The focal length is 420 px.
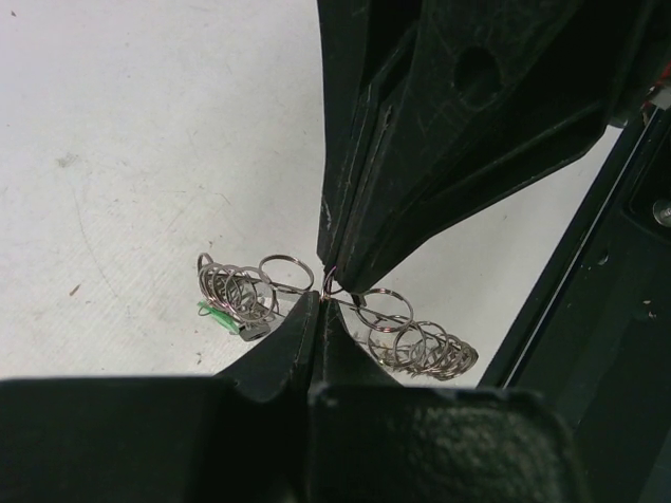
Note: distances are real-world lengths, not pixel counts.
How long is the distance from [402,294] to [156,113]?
11.90 inches

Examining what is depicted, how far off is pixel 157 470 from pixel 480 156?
0.089 meters

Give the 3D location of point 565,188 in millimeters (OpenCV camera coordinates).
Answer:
(231, -63, 416)

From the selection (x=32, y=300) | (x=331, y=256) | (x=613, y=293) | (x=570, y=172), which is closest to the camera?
(x=331, y=256)

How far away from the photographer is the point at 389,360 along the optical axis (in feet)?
0.853

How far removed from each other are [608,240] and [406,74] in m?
0.412

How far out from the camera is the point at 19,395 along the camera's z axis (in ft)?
0.106

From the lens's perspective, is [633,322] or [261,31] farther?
[261,31]

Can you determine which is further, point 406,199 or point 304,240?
point 304,240

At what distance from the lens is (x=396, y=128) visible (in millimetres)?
80

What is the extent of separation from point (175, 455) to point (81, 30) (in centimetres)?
54.4

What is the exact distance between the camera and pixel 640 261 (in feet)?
1.311

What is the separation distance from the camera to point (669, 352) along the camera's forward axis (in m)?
0.378

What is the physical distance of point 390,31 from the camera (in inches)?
3.12

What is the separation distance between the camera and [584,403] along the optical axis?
0.364m

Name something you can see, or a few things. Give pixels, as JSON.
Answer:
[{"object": "green key", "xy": [217, 313]}, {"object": "ring", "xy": [421, 342]}]

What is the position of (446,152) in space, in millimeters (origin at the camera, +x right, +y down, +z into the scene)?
(20, -18, 75)

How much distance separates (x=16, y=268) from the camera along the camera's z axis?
0.374 metres
